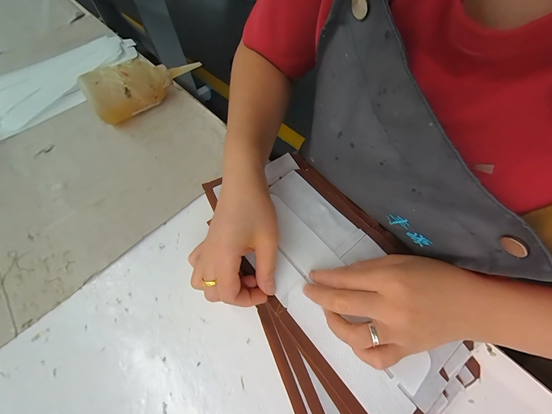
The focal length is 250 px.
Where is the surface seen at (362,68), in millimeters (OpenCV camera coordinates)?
(60, -96, 172)

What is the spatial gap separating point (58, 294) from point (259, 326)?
20.9 centimetres

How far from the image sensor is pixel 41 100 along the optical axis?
0.391 metres

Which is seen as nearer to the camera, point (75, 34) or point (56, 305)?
point (56, 305)

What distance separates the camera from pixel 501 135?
0.137 metres

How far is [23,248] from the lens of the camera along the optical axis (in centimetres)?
28.0

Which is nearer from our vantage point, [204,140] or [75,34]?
[204,140]

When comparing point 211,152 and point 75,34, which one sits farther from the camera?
point 75,34

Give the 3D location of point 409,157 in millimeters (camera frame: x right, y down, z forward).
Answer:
(86, -32, 162)

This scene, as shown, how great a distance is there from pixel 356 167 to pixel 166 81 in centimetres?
32.2

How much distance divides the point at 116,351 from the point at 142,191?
175mm

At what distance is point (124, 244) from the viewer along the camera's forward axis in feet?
0.899

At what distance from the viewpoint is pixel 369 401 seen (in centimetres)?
19.2

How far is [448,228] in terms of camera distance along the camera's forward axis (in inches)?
6.80

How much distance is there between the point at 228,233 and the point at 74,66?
1.454 feet

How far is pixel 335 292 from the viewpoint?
0.190 metres

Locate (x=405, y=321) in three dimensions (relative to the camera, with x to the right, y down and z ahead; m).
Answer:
(0.092, 0.082, 0.177)

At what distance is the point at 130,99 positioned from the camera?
0.344 metres

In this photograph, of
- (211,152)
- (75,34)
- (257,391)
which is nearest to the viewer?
(257,391)

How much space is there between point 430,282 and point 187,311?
8.28 inches

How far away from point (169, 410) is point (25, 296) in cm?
19.1

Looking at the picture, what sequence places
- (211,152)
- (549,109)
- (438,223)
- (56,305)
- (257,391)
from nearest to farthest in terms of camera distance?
(549,109) < (438,223) < (257,391) < (56,305) < (211,152)

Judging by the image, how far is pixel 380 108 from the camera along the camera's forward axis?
163 mm
